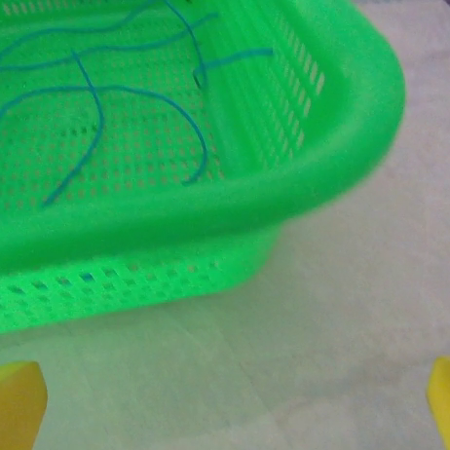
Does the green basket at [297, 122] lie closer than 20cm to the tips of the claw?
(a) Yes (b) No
a
